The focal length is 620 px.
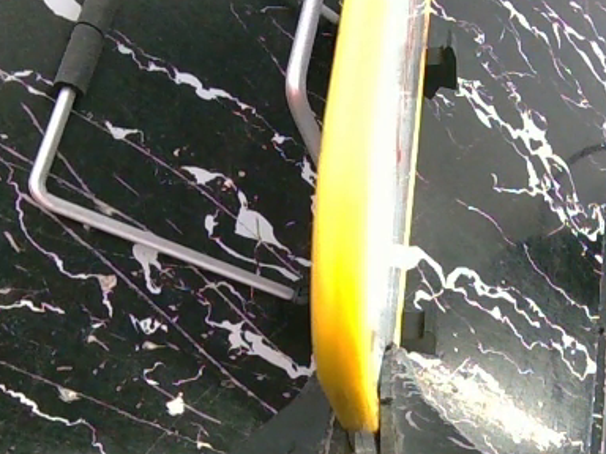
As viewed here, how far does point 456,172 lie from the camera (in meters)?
0.35

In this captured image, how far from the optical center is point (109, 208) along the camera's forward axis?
22.8cm

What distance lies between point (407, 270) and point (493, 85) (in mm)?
165

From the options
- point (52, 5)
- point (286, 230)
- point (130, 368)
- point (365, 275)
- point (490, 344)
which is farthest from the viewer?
point (490, 344)

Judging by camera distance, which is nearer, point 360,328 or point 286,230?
point 360,328

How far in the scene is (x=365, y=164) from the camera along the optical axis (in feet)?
0.27

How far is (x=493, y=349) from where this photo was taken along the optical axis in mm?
324

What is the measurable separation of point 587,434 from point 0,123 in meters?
0.35

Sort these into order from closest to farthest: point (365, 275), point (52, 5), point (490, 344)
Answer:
point (365, 275), point (52, 5), point (490, 344)

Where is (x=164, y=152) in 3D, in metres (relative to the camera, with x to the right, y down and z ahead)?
(-0.052, -0.028, 0.247)

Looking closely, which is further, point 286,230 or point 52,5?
point 286,230

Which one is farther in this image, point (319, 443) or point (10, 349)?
point (10, 349)

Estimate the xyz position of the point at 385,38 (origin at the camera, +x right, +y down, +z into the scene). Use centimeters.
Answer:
(1.2, -2.7, 8.9)

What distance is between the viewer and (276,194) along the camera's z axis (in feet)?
0.89

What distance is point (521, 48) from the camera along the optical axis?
1.433 ft

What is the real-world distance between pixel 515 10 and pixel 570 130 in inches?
3.76

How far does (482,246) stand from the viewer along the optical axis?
345 mm

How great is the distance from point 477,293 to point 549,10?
0.28m

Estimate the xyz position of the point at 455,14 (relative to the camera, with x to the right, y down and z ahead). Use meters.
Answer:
(0.097, -0.135, 0.396)

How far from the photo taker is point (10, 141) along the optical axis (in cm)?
21.6

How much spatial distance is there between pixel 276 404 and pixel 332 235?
0.17 metres

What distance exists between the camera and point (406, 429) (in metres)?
0.10

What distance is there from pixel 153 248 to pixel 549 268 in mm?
258
